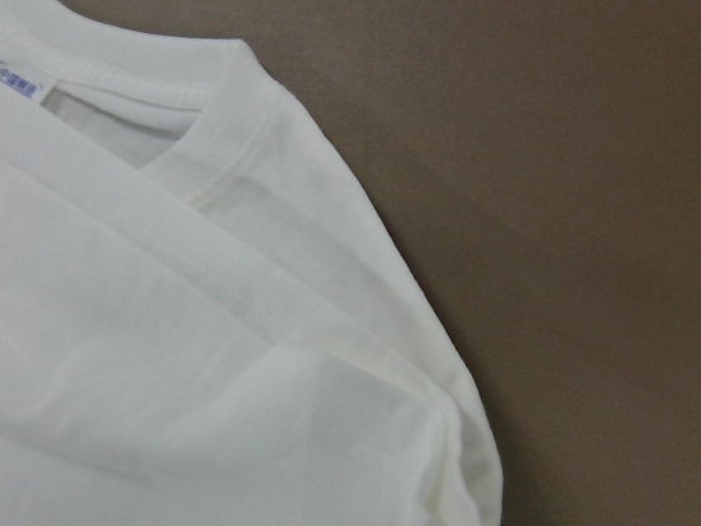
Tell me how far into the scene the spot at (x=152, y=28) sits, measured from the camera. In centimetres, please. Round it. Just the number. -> 24
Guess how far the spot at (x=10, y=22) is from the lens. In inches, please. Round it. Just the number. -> 10
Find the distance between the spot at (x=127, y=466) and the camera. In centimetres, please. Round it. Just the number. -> 23
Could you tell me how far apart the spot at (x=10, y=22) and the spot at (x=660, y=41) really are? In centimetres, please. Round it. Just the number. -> 25
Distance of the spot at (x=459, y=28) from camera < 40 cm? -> Yes
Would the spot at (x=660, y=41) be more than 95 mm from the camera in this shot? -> Yes
